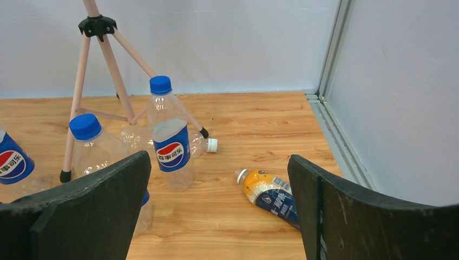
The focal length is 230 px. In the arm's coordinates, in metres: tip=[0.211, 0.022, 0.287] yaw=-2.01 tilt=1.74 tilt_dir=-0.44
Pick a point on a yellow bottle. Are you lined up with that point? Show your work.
Yellow bottle: at (267, 189)
Going straight down, the gripper lands: below the picture
Gap right in the picture ≈ 0.066 m
Gap up in the picture ≈ 0.133 m
Picture right, in the arm's axes = (cos(yaw), sin(yaw)) = (cos(-2.01), sin(-2.01)) = (-0.425, -0.905)
Picture up, in the arm's axes = (-sin(yaw), cos(yaw)) = (0.905, -0.425)
Move = gap right · picture right + gap up · picture up = 0.066 · (-0.425, -0.905) + 0.133 · (0.905, -0.425) = (0.092, -0.116) m
Target = tip + move = (0.211, 0.022) + (0.092, -0.116) = (0.303, -0.094) m
Length of the move = √(0.092² + (-0.116)²) = 0.148 m
Lined up (within 0.02 m)? 0.148 ≥ 0.02, so no
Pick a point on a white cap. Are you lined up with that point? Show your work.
White cap: at (212, 142)
Going straight down, the gripper lands: below the picture
Gap right in the picture ≈ -0.035 m
Gap up in the picture ≈ 0.276 m
Picture right, in the arm's axes = (cos(yaw), sin(yaw)) = (cos(-2.01), sin(-2.01)) = (-0.425, -0.905)
Picture up, in the arm's axes = (-sin(yaw), cos(yaw)) = (0.905, -0.425)
Move = gap right · picture right + gap up · picture up = -0.035 · (-0.425, -0.905) + 0.276 · (0.905, -0.425) = (0.265, -0.086) m
Target = tip + move = (0.211, 0.022) + (0.265, -0.086) = (0.476, -0.064) m
Length of the move = √(0.265² + (-0.086)²) = 0.279 m
Lined up (within 0.02 m)? 0.279 ≥ 0.02, so no
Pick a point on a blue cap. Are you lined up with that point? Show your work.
Blue cap: at (85, 125)
Going straight down, the gripper lands: below the picture
Gap right in the picture ≈ -0.155 m
Gap up in the picture ≈ 0.095 m
Picture right, in the arm's axes = (cos(yaw), sin(yaw)) = (cos(-2.01), sin(-2.01)) = (-0.425, -0.905)
Picture up, in the arm's axes = (-sin(yaw), cos(yaw)) = (0.905, -0.425)
Move = gap right · picture right + gap up · picture up = -0.155 · (-0.425, -0.905) + 0.095 · (0.905, -0.425) = (0.152, 0.100) m
Target = tip + move = (0.211, 0.022) + (0.152, 0.100) = (0.363, 0.122) m
Length of the move = √(0.152² + 0.100²) = 0.182 m
Lined up (within 0.02 m)? 0.182 ≥ 0.02, so no
